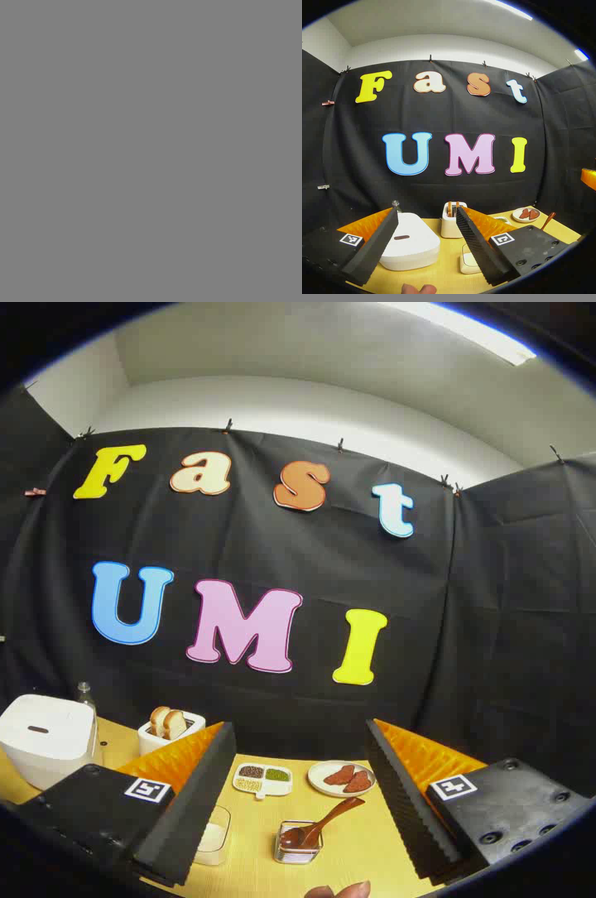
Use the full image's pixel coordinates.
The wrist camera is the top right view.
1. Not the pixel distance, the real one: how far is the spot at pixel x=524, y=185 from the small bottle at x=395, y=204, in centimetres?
About 94.0 centimetres.
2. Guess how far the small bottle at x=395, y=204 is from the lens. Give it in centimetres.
About 48.1 centimetres.
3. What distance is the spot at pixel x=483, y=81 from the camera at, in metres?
About 0.921 metres.
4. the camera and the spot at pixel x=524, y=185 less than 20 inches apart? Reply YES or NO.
NO.
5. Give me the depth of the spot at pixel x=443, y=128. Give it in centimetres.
About 85.3 centimetres.
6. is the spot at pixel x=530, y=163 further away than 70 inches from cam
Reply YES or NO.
NO.
